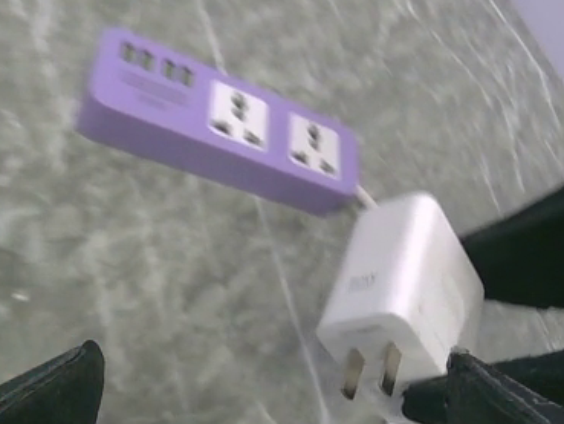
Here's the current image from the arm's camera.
- Moving the plug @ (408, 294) only sideways to close the gap with the purple USB power strip, does it go right or left? Return JSON.
- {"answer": "left"}
- Moving at the same steady speed straight from the camera, which could the gripper reach first, the plug or the purple USB power strip? Return JSON.
- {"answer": "the plug"}
- If paper is unrolled rightward across the image from beyond both, which of the purple USB power strip or the plug vanishes under it first? Return JSON.
- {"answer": "the purple USB power strip"}
- If a loop walks image rows from top to bottom, which of the purple USB power strip or the plug does it hit last? Return JSON.
- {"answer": "the plug"}
